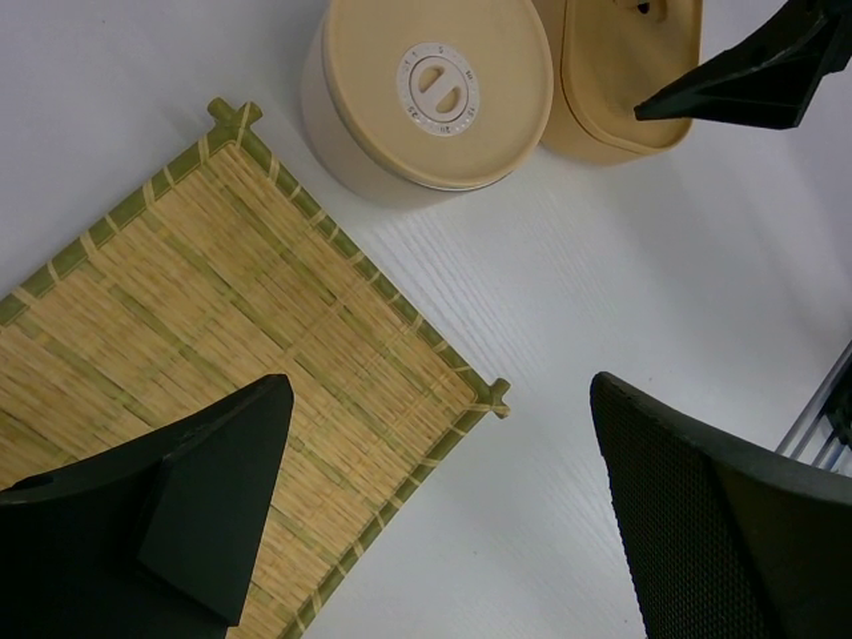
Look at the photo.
Query: How far do the fingertips need to slide left or right to match up with the round lid at (442, 83)?
Result: 2 millimetres right
Query: what's the forward distance to the round lid at (442, 83) from the fingertips along the gripper's axis
Result: about 157 millimetres
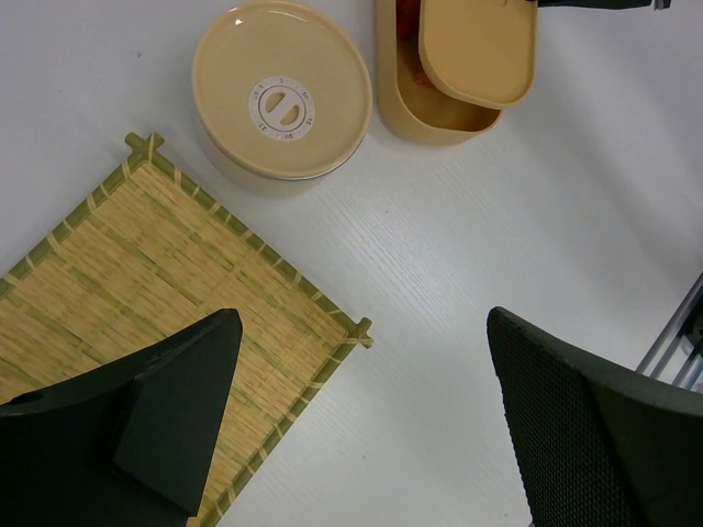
Query: How far do the fingertips need to slide left or right to match up with the round lid at (281, 85)?
Result: 51 millimetres left
Query: what's the forward distance to the tan lid at (477, 43) from the fingertips along the gripper's axis
Result: about 251 millimetres
